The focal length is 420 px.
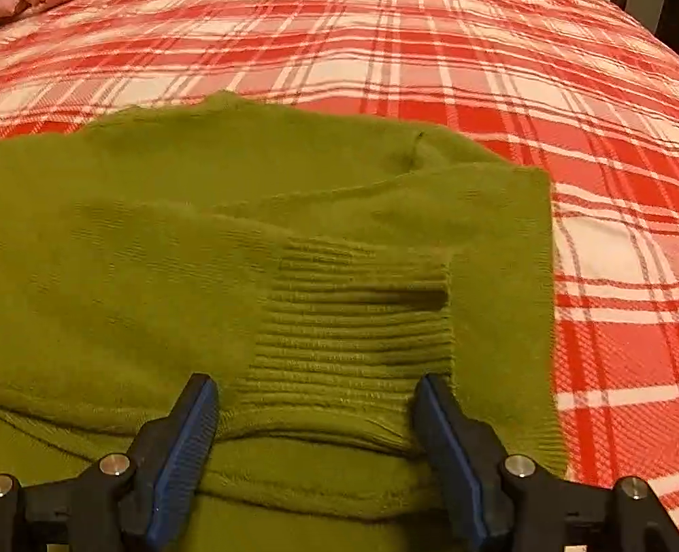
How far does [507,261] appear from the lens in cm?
15.5

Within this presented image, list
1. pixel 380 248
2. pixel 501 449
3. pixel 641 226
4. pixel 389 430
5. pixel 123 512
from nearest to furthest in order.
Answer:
pixel 123 512 → pixel 501 449 → pixel 389 430 → pixel 380 248 → pixel 641 226

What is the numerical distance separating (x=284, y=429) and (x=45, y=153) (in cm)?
25.3

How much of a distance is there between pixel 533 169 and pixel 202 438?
0.607 feet

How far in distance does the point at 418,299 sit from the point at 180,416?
8.2 cm

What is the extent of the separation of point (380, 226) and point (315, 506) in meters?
0.109

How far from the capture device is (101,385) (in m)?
0.118

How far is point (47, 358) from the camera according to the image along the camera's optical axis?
0.122m

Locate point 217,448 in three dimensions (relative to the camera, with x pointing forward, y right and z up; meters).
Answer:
(0.112, -0.035, -0.051)

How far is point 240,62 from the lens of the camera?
0.323 metres

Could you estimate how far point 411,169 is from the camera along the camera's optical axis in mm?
193

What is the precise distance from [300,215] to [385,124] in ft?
0.268

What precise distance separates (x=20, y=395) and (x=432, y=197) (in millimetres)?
183

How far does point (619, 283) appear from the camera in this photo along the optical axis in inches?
6.71

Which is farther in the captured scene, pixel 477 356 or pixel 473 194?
pixel 473 194

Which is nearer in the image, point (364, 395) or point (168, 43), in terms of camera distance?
point (364, 395)

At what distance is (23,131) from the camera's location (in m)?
0.261

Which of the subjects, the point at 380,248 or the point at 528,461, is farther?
the point at 380,248

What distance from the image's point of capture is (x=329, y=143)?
0.211m

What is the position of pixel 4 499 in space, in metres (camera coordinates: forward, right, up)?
(0.053, -0.065, -0.045)

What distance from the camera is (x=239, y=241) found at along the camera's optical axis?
163mm

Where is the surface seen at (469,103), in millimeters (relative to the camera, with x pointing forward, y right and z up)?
(260, 91, 118)

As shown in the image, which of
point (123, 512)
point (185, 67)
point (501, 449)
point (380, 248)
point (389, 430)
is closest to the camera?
point (123, 512)
